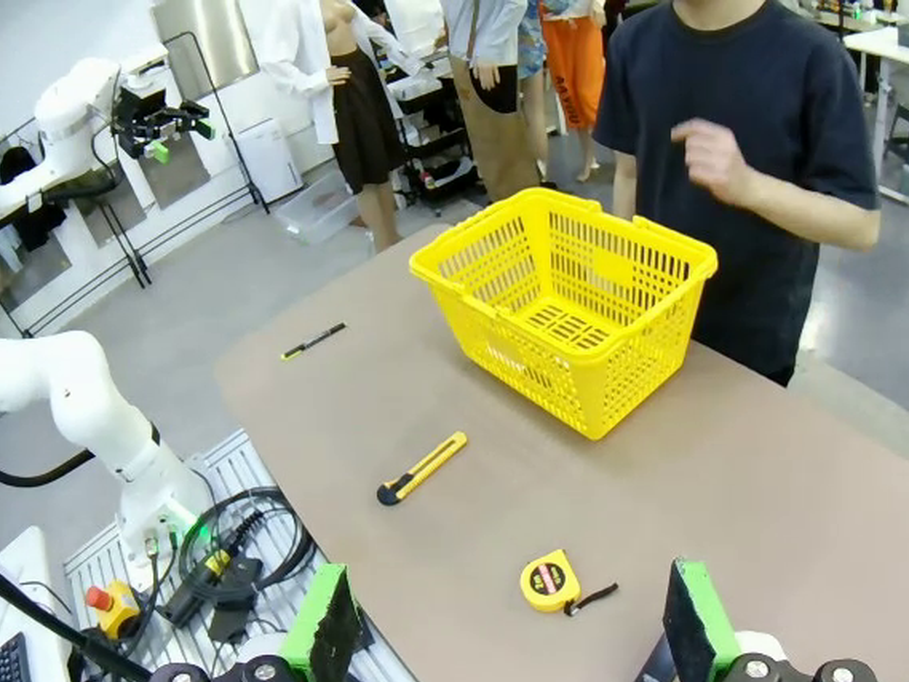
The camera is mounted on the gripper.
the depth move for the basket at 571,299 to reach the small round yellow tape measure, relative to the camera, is closer
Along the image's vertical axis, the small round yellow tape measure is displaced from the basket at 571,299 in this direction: down.
